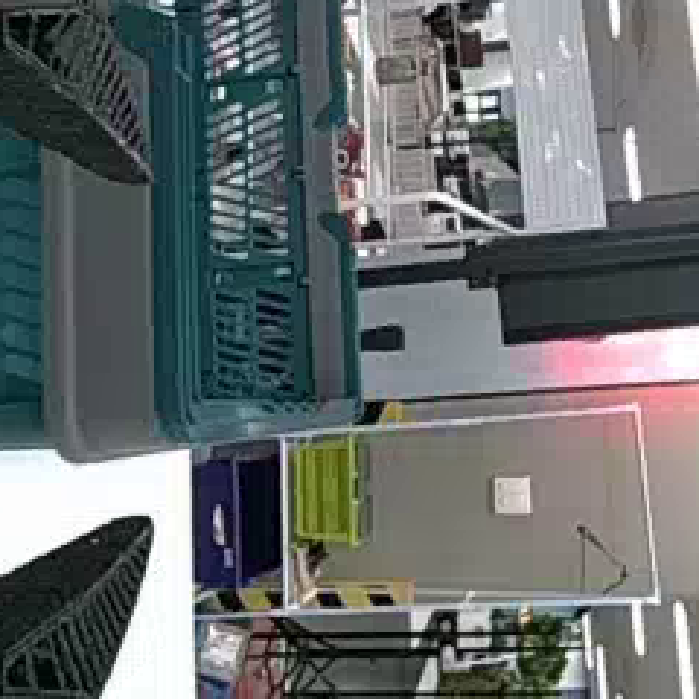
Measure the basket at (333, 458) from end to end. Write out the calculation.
Real span ≈ 30.5 cm
Opposite edges: (333, 441), (333, 540)
Span in pixels = 540 - 441 = 99 px
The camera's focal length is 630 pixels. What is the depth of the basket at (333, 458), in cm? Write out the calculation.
Depth = focal length × real span / span in pixels = 630 × 30.5 / 99 = 194.1 cm
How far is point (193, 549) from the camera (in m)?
1.77
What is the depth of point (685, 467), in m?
2.13
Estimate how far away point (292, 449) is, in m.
2.02
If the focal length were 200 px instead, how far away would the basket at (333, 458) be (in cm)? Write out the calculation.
Depth = focal length × real span / span in pixels = 200 × 30.5 / 99 = 61.6 cm
